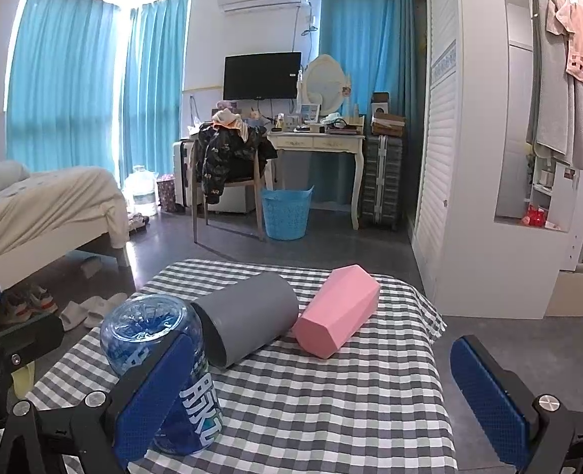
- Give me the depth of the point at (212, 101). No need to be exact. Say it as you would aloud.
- Nine feet
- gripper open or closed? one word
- Open
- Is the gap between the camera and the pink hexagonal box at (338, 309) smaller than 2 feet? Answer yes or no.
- Yes
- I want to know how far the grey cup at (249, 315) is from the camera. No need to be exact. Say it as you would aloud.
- One foot
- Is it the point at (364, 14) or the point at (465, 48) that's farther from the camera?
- The point at (364, 14)
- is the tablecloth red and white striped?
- No, it's a black and white checked cloth.
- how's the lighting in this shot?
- Indoor daylight, bright near the curtains
